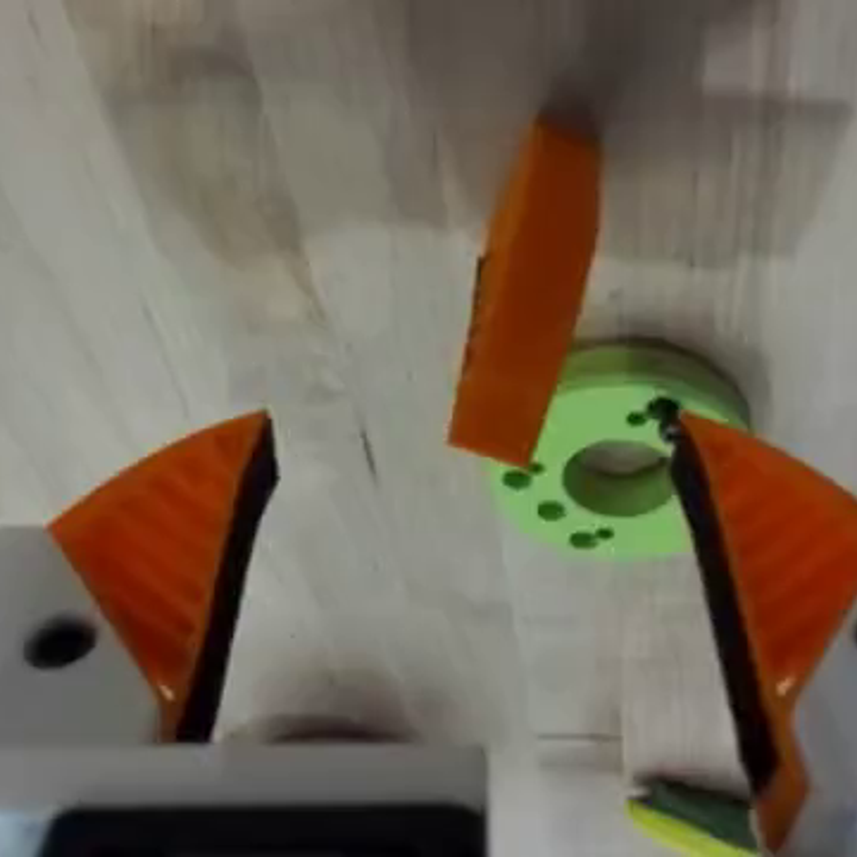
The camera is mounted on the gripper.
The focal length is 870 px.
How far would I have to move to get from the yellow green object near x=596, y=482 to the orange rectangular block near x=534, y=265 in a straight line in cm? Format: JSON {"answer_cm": 13.2}
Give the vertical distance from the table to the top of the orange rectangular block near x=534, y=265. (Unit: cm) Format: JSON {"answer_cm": 8.8}
